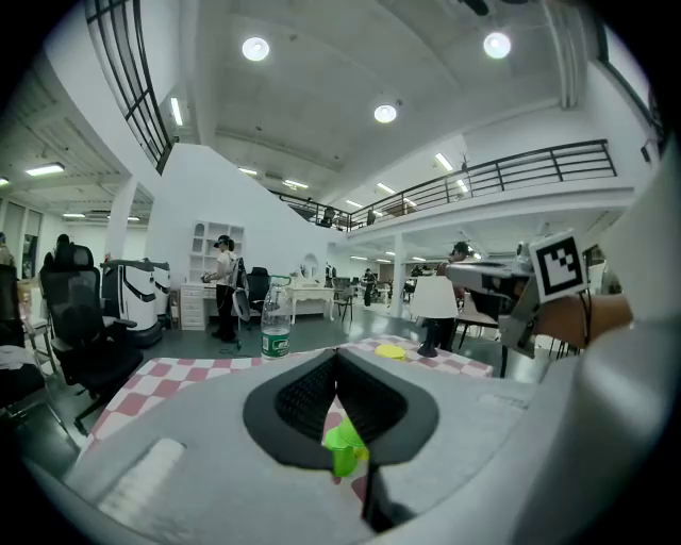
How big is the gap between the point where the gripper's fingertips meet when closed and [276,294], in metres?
0.393

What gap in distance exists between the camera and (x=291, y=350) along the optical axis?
209.9 cm

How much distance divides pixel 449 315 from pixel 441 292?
0.336 feet

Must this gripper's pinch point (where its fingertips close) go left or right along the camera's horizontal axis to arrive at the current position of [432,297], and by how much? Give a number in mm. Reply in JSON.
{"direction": "right", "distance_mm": 396}

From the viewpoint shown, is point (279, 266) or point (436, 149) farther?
point (436, 149)

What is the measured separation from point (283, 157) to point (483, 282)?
7689mm

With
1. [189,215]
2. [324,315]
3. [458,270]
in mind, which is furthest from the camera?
[324,315]

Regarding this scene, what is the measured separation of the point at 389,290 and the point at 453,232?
363.7 cm

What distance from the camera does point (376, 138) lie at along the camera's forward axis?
4557mm

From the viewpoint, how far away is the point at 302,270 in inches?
145.49

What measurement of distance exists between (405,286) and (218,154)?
17.990ft

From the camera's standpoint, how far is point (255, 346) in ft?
6.728

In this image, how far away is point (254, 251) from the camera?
3078 mm

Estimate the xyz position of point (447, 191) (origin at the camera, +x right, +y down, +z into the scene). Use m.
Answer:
(2.756, -1.937, 3.270)

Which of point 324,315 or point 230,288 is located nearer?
point 230,288

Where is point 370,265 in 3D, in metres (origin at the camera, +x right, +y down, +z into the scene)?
(1.680, -0.195, 7.529)

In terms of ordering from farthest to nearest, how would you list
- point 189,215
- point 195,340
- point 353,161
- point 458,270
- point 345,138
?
1. point 353,161
2. point 345,138
3. point 189,215
4. point 195,340
5. point 458,270

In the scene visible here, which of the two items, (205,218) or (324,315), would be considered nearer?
(205,218)

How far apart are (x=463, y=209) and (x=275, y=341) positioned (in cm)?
397.0

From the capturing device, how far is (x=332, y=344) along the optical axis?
2.450m

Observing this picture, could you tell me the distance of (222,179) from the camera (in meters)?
2.642

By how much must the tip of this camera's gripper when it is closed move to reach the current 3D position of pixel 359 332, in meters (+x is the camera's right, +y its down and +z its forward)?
(0.465, 1.206, 2.965)

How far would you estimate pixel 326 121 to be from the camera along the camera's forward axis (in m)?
4.014

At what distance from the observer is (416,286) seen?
69.9cm

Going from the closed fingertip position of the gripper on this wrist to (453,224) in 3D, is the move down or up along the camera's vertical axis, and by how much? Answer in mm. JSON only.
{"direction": "up", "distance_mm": 1053}

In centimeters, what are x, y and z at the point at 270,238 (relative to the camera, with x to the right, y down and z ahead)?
(-137.2, -65.4, 326.7)

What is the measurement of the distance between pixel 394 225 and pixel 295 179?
577.4cm
